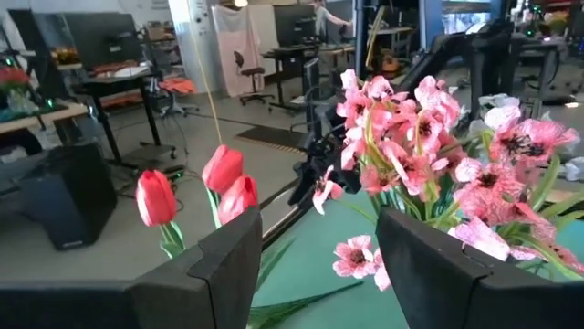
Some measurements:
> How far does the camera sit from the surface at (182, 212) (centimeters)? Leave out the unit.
243.6
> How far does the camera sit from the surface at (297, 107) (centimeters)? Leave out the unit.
466.4
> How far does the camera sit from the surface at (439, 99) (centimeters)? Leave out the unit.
19.6
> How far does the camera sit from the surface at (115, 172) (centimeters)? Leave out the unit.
318.8
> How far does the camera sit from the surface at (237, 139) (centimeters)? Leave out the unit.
382.9
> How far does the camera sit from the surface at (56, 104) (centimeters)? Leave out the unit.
253.9
